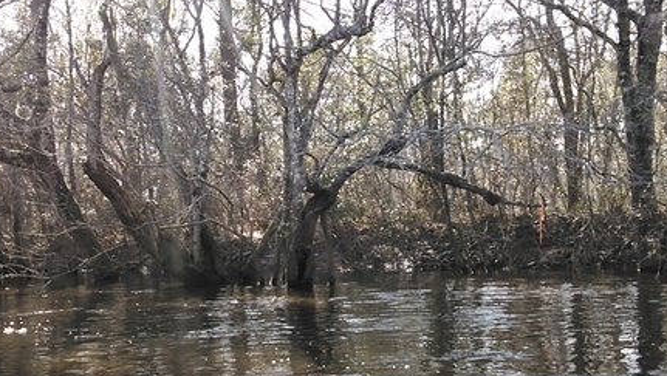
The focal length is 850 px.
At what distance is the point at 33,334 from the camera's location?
1246 centimetres

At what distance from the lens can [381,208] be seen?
2680 centimetres

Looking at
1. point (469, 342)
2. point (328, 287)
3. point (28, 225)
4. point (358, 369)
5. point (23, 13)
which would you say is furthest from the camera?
point (28, 225)

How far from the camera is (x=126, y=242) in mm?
23128

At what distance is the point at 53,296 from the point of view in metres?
19.7

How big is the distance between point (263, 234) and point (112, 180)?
3.89 metres

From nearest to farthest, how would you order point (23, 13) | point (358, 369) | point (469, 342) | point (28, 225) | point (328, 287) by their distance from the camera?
point (358, 369) → point (469, 342) → point (328, 287) → point (23, 13) → point (28, 225)

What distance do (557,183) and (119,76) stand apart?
38.9ft

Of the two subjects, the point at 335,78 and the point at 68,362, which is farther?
the point at 335,78

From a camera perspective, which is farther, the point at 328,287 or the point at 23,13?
the point at 23,13

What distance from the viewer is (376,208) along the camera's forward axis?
2690 cm

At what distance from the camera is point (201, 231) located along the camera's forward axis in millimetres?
20506

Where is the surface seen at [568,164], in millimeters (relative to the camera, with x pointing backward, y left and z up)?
(-20539, -5597, 550)

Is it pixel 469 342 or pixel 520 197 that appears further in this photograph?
pixel 520 197

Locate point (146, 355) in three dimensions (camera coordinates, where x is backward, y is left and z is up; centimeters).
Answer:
(-1016, 226, -202)

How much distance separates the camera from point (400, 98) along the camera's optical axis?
771 inches

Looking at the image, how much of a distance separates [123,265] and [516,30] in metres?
12.5

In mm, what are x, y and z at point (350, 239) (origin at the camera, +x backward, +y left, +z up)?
(-26474, -526, -1590)

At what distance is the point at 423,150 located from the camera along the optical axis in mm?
20239

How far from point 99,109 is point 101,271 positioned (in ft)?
19.4

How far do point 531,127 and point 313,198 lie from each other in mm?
4707

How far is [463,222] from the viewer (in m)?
25.6

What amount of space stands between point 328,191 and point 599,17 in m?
10.4
